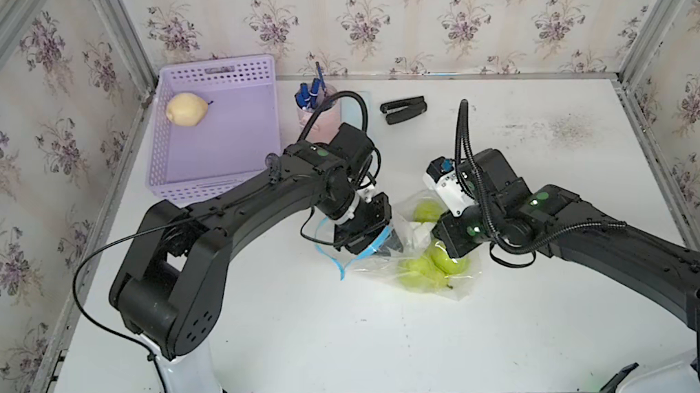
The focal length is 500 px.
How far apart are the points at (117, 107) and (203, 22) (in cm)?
27.3
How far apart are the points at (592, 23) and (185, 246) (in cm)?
102.0
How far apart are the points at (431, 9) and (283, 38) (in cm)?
34.9
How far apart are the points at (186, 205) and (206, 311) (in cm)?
10.7
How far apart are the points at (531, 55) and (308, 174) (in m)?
0.803
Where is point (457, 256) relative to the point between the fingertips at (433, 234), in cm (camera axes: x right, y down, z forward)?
2.3, 0.9, -11.0
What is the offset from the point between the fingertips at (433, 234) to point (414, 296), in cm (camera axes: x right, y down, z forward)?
-3.2, 10.9, 1.1
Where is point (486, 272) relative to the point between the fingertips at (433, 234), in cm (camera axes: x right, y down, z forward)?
10.4, 8.1, 5.8
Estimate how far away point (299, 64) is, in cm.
124.3
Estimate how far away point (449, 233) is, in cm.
75.3
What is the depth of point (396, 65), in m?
1.249
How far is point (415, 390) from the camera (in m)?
0.791
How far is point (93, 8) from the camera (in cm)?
104.4
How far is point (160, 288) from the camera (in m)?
0.486
